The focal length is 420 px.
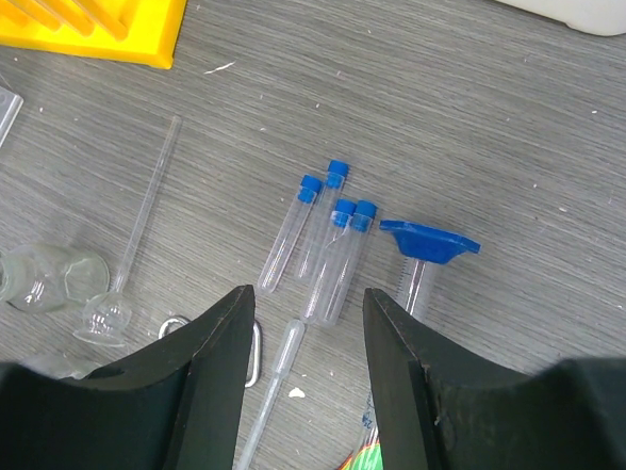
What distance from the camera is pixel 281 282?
0.285 metres

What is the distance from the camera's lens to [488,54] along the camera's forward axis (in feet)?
0.908

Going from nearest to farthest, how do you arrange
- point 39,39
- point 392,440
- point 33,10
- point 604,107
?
1. point 392,440
2. point 604,107
3. point 33,10
4. point 39,39

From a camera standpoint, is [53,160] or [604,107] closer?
[604,107]

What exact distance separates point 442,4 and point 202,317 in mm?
278

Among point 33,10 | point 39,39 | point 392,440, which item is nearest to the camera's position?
point 392,440

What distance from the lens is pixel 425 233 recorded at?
0.723 feet

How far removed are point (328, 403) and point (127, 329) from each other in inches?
6.18

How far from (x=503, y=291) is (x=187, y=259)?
21.4 centimetres

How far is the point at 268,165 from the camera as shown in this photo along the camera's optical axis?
299 millimetres

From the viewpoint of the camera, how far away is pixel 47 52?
0.353m

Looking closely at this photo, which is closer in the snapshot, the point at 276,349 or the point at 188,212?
the point at 276,349

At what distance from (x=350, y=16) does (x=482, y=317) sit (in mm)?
225

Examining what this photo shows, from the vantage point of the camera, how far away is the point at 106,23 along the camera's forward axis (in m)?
0.305

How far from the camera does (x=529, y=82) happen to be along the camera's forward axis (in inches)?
10.60

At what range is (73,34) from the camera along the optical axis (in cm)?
33.2

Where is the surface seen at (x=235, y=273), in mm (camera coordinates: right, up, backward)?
(-54, -27, -293)

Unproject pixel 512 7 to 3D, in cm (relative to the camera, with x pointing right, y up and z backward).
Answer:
(13.2, 15.0, -27.8)

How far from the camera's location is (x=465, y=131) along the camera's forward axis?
273mm

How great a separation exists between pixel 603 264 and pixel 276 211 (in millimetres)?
207

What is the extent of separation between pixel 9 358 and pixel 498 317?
36.3 centimetres

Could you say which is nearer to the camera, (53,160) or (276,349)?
(276,349)

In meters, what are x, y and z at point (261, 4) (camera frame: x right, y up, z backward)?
(-0.039, 0.173, -0.317)
